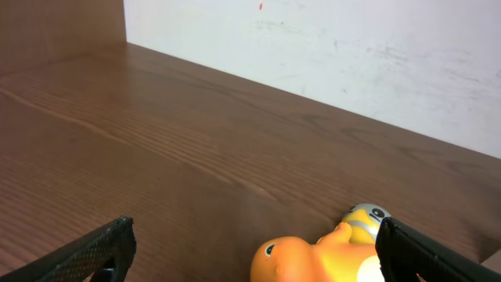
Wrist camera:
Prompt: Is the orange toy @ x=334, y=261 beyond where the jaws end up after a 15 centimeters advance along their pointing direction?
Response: no

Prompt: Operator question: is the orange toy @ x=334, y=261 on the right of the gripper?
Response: yes

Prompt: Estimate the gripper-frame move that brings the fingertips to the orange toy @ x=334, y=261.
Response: 6.9 centimeters to the right / 10.9 centimeters down / 7.4 centimeters forward

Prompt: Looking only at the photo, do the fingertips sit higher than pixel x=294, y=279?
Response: yes

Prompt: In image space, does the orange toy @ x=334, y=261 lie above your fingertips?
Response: no

